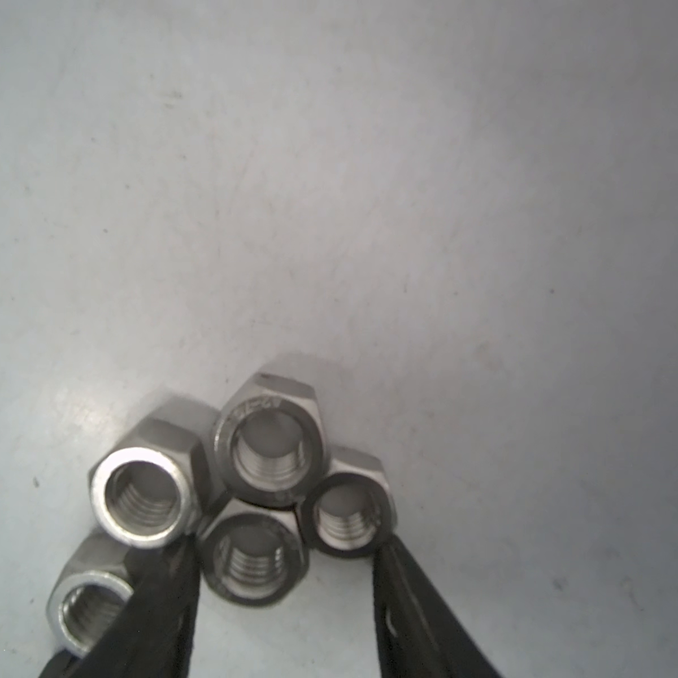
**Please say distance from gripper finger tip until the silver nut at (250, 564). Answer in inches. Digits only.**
0.5

